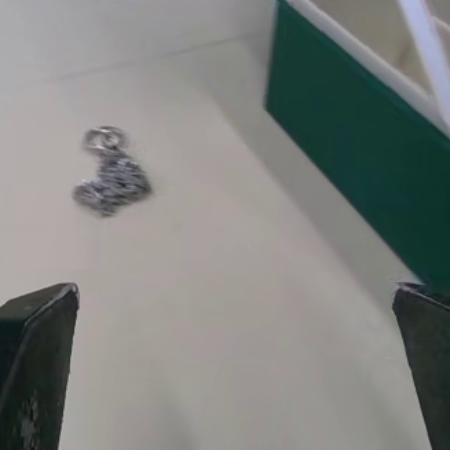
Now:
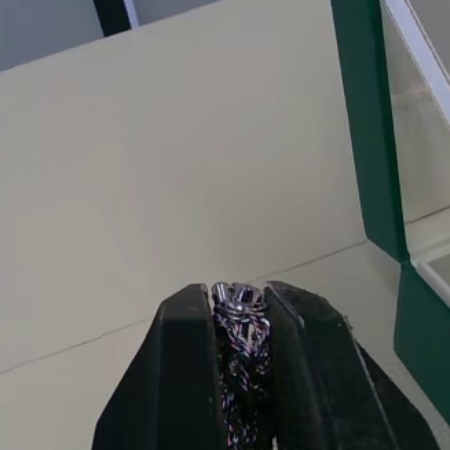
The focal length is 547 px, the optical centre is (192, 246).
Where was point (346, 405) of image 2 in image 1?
on the gripper
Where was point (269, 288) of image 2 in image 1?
on the gripper
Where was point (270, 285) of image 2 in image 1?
on the gripper
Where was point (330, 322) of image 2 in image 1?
on the gripper
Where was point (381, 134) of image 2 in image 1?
out of view
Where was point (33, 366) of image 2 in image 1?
out of view
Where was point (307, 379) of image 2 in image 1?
on the gripper
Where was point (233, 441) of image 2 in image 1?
on the gripper
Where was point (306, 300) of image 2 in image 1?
on the gripper
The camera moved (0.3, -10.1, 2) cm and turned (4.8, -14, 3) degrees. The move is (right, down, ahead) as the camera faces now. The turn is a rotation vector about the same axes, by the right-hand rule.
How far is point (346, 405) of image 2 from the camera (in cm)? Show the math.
Match in image 1: it moves with the camera, so can't triangulate
Estimated depth ≈ 6.5 cm
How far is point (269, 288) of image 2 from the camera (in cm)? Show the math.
Match in image 1: it moves with the camera, so can't triangulate
Estimated depth ≈ 9.2 cm
